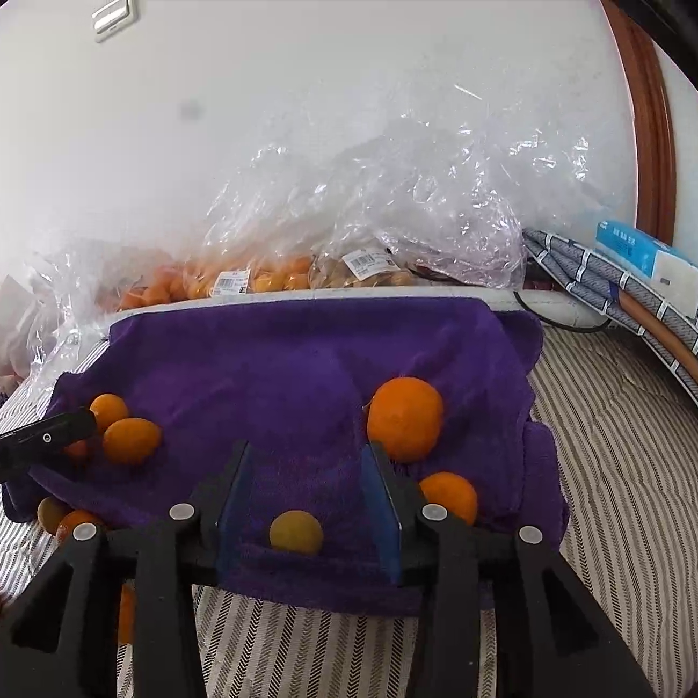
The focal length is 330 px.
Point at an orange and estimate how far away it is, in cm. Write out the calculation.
Location: (407, 411)
Opposite edges: (396, 462), (412, 377)
Size in pixels = √((412 − 396)² + (462 − 377)²) = 86 px
Real size ≈ 4.2 cm
Distance = focal length × real size ÷ size in pixels = 330 × 4.2 ÷ 86 = 16.1 cm
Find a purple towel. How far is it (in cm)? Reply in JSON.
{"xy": [284, 376], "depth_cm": 24.3}
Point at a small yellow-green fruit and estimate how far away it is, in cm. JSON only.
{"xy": [296, 531], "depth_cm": 12.7}
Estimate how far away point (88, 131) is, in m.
0.350
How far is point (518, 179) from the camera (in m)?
0.195
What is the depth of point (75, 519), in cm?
13.0
